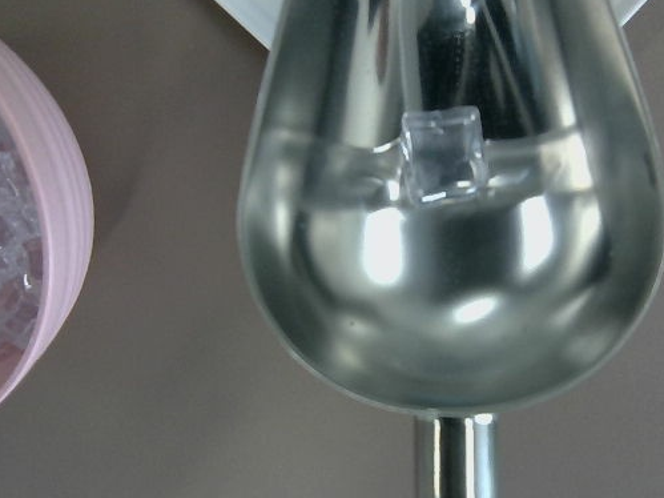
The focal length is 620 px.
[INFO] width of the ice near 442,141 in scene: 0.8 inches
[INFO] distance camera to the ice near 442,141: 6.1 inches
